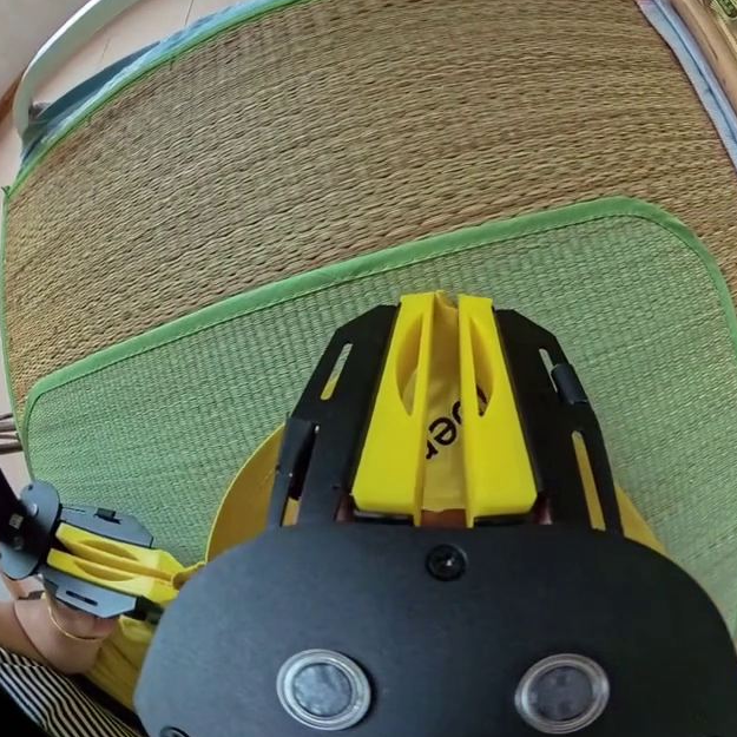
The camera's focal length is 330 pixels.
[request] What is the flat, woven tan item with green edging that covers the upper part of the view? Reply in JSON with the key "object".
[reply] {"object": "straw mat"}
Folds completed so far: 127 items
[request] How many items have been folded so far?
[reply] 127 items
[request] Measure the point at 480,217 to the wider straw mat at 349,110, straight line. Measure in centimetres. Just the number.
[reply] 11.3
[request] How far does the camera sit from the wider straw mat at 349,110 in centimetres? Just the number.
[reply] 17.3
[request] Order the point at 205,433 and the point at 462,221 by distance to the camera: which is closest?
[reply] point at 462,221
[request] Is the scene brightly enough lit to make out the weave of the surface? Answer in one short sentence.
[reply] Yes, the lighting is bright enough to show the weave clearly.
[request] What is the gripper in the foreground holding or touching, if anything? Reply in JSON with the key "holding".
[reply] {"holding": "yellow fabric with dark lettering"}
